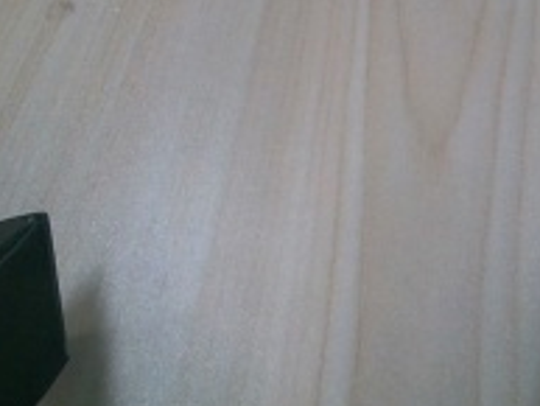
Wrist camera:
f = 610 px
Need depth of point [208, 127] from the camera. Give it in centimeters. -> 11.6
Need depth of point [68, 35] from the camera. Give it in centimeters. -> 12.8
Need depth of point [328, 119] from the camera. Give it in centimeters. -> 11.6
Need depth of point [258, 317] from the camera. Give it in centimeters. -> 9.9
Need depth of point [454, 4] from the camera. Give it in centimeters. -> 12.9
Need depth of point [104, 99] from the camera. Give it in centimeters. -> 12.0
